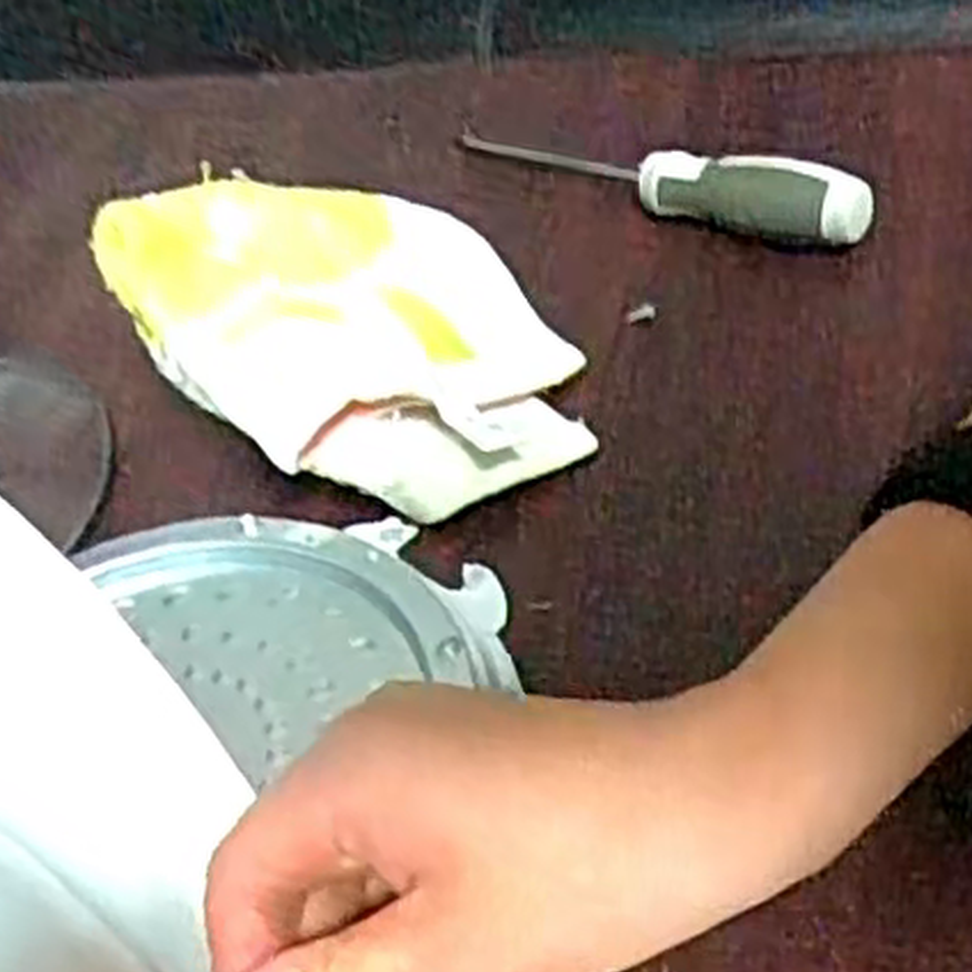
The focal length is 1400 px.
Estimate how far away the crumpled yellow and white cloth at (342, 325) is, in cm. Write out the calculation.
Edge pixels: (88, 243), (596, 437)
True size ≈ 17.7 cm
Size in the image = sqrt((596 - 88)^2 + (437 - 243)^2) = 544 px
Depth = focal length * true size / size in the image = 1400 * 17.7 / 544 = 45.6 cm
